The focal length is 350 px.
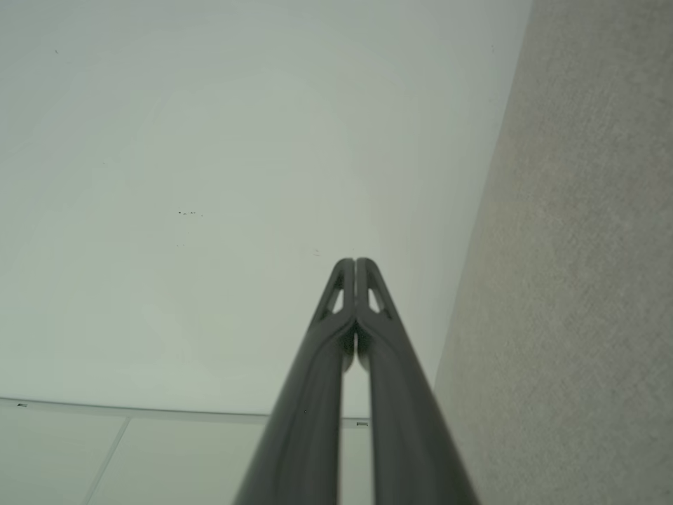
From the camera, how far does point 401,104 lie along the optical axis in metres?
0.45

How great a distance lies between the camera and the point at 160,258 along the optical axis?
55.6 centimetres

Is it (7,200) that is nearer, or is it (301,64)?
(301,64)

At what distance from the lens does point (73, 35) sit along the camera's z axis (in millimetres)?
417

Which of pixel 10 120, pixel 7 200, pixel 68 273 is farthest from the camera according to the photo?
pixel 68 273

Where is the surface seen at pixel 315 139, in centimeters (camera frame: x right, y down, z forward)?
(-2.8, -15.1, 45.6)

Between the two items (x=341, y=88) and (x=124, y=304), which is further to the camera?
(x=124, y=304)

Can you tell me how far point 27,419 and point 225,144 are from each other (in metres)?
0.75

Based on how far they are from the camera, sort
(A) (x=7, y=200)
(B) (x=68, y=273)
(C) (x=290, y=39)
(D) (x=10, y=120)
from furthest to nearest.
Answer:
(B) (x=68, y=273) > (A) (x=7, y=200) > (D) (x=10, y=120) > (C) (x=290, y=39)

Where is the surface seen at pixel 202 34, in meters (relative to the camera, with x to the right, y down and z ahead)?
(-0.161, -0.262, 0.410)

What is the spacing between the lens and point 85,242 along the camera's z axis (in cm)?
54.1

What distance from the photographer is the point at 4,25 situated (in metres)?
0.42

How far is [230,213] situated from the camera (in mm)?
514

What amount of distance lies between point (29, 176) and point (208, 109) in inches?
11.36

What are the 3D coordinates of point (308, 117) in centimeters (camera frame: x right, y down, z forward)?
(-3.6, -17.6, 44.4)

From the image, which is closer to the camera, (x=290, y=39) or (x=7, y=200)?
(x=290, y=39)

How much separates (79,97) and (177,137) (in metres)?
0.13

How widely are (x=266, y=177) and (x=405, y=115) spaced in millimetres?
208

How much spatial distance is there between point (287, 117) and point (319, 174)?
0.08 m

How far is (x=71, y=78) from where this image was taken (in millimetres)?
439

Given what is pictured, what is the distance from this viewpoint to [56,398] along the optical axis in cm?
73.6

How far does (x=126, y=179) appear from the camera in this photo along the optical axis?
489 millimetres

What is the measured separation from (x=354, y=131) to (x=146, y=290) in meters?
0.43
